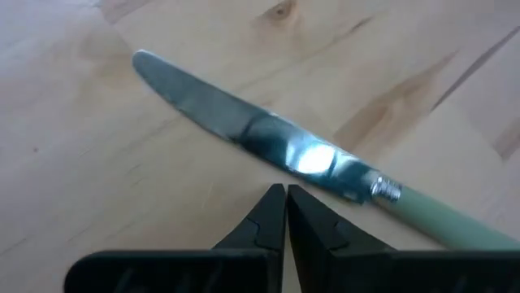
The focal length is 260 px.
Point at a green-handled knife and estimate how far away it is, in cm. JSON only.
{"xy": [273, 138], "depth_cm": 11.2}
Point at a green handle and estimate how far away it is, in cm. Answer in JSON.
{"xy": [457, 231], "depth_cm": 11.7}
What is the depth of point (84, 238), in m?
0.098
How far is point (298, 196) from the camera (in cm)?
9.0
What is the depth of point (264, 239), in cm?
6.2
